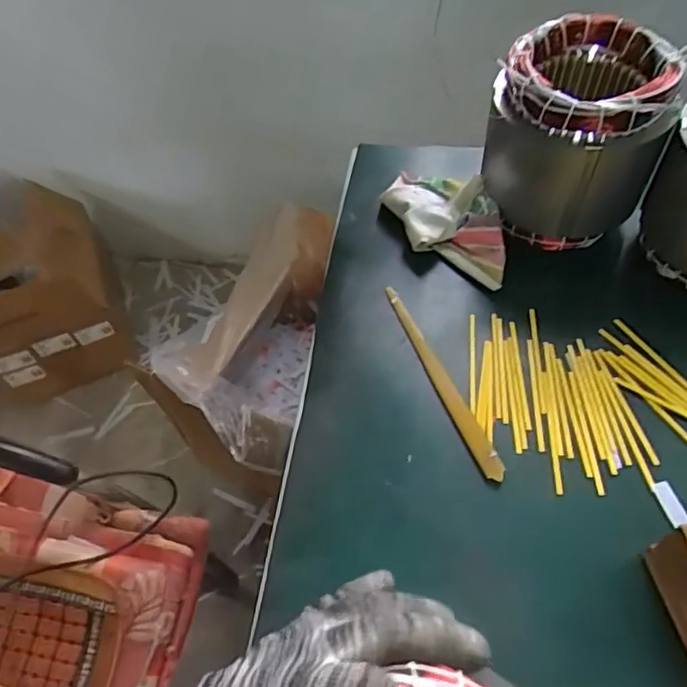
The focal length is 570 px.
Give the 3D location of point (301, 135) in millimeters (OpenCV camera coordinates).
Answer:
(-83, -411, 1129)

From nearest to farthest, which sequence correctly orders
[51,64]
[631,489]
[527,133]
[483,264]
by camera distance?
[631,489] → [527,133] → [483,264] → [51,64]

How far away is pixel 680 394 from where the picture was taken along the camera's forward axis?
1.582 ft

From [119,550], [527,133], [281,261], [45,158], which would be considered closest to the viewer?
[527,133]

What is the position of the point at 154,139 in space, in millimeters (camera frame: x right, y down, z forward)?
(-420, -453, 1268)

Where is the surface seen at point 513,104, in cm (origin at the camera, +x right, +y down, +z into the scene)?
(15.0, -21.1, 50.4)

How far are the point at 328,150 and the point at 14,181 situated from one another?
802mm

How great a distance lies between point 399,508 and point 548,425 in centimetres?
14.3

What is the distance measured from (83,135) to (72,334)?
463 millimetres

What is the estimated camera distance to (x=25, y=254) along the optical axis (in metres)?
1.46

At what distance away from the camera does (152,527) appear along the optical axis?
0.68m

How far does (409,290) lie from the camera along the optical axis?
57.6cm

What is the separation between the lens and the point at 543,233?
55.3cm

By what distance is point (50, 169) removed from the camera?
1366 millimetres

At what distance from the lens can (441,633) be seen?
0.25 m

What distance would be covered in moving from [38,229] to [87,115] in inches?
13.23

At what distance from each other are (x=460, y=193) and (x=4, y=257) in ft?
4.17

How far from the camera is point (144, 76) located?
115.2 centimetres

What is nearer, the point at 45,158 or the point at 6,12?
the point at 6,12

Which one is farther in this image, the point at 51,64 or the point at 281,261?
the point at 51,64

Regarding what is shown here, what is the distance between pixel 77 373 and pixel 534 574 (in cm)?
126.5

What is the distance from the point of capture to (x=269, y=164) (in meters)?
1.22

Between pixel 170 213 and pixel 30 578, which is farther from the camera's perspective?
pixel 170 213
